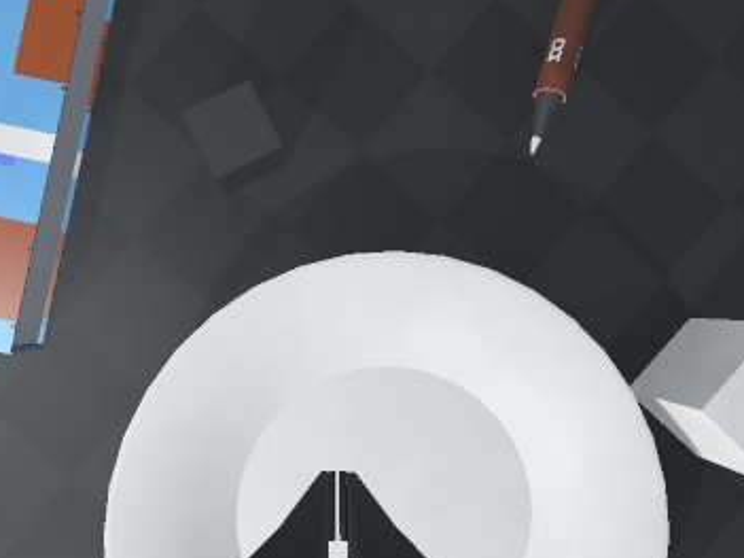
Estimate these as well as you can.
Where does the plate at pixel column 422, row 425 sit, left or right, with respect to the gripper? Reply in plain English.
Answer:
Compared with the jaws, the plate at pixel column 422, row 425 is off to the right.
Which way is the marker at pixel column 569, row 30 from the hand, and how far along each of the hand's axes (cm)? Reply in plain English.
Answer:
The hand-frame displacement from the fingertips to the marker at pixel column 569, row 30 is 9.4cm to the right, 16.1cm up and 7.3cm forward.
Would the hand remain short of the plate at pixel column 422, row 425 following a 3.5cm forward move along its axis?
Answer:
yes
